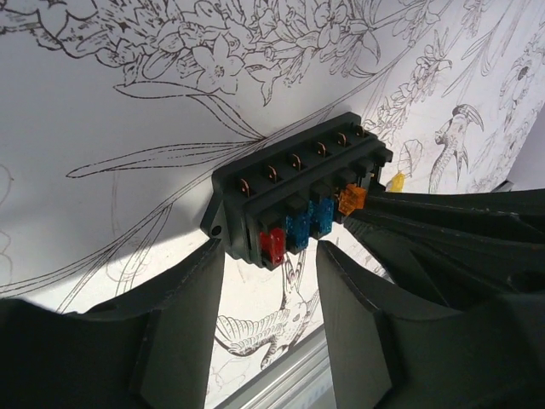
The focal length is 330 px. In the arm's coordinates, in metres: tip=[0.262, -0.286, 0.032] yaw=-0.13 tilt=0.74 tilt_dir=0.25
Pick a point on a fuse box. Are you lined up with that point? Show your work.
Fuse box: pixel (281, 196)
Going straight down, the gripper lands at: (258, 245)
Error right in the image ~ 0.014 m
Error up in the image ~ 0.020 m
Image right, in the arm's axes = (cos(yaw), sin(yaw)) = (cos(-0.13), sin(-0.13)) = (0.992, -0.130)
Image up, in the arm's axes = (-sin(yaw), cos(yaw)) = (0.130, 0.992)
Move = error right * image right + error up * image up = 0.014 * (0.992, -0.130) + 0.020 * (0.130, 0.992) = (0.016, 0.018) m
Goal = tip + move = (0.262, -0.286) + (0.016, 0.018) = (0.278, -0.268) m
Length of the move = sqrt(0.016**2 + 0.018**2) = 0.024 m
Lined up (within 0.02 m)? 0.024 >= 0.02, so no
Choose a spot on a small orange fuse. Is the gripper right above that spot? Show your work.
Small orange fuse: pixel (352, 196)
Going straight down, the gripper lands at: (258, 245)
Error right in the image ~ 0.048 m
Error up in the image ~ 0.012 m
Image right, in the arm's axes = (cos(yaw), sin(yaw)) = (cos(-0.13), sin(-0.13)) = (0.992, -0.130)
Image up, in the arm's axes = (-sin(yaw), cos(yaw)) = (0.130, 0.992)
Move = error right * image right + error up * image up = 0.048 * (0.992, -0.130) + 0.012 * (0.130, 0.992) = (0.049, 0.006) m
Goal = tip + move = (0.262, -0.286) + (0.049, 0.006) = (0.311, -0.280) m
Length of the move = sqrt(0.049**2 + 0.006**2) = 0.049 m
Lined up (within 0.02 m)? 0.049 >= 0.02, so no
